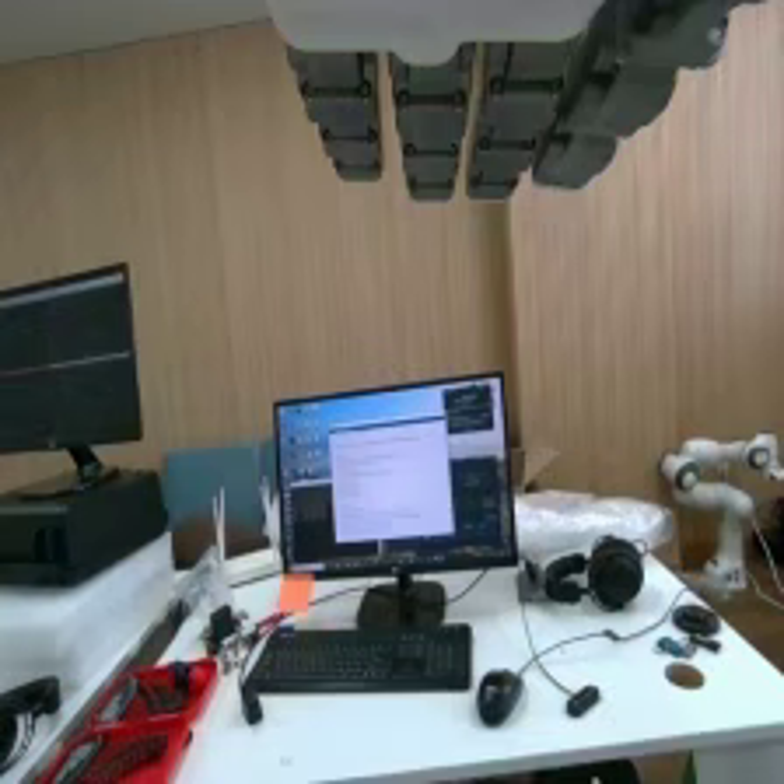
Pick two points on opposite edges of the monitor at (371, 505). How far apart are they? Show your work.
Physical span ≈ 52.2 cm
Edge pixels: (282, 514), (509, 493)
Apparent span = √((509 - 282)² + (514 - 493)²) = 228 px
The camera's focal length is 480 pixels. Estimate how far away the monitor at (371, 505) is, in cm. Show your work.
Distance = focal length · physical span / apparent span = 480 · 52.2 / 228 = 109.9 cm
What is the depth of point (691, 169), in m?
2.637
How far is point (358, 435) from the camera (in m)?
1.109
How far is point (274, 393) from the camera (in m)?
2.839
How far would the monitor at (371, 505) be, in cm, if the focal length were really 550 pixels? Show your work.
Distance = focal length · physical span / apparent span = 550 · 52.2 / 228 = 125.9 cm
